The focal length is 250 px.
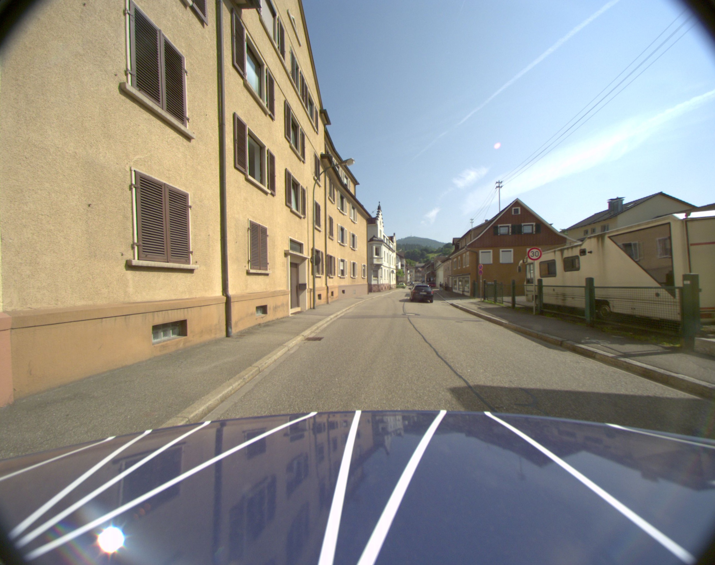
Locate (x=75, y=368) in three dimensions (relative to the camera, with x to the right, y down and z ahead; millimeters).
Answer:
(-3851, 1134, 3417)

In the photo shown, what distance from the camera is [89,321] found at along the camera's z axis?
11.7 feet

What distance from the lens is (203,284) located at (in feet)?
19.2

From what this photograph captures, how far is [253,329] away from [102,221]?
185 inches

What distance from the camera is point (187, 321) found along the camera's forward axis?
5301mm

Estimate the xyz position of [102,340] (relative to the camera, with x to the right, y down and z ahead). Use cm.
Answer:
(-381, 81, 373)

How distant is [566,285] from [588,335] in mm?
4561

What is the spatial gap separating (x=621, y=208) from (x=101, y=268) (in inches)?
1813

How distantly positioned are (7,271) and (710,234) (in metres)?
13.2

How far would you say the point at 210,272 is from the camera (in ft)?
20.1

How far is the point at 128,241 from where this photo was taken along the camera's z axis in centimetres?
418

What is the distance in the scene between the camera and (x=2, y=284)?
285 centimetres

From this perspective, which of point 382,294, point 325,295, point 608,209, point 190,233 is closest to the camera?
point 190,233

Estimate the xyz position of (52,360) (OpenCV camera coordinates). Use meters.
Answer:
(-3.88, 0.95, 3.18)

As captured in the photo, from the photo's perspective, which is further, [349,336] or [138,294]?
[349,336]

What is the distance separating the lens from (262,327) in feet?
27.5

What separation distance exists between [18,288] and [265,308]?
19.0ft

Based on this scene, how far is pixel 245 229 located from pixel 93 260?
162 inches

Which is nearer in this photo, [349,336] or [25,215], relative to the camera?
[25,215]

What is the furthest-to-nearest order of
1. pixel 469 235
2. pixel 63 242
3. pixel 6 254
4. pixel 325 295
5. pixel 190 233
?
pixel 469 235, pixel 325 295, pixel 190 233, pixel 63 242, pixel 6 254

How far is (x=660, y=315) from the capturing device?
22.8 feet

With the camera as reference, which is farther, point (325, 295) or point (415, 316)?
point (325, 295)

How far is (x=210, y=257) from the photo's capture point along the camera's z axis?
6.09m
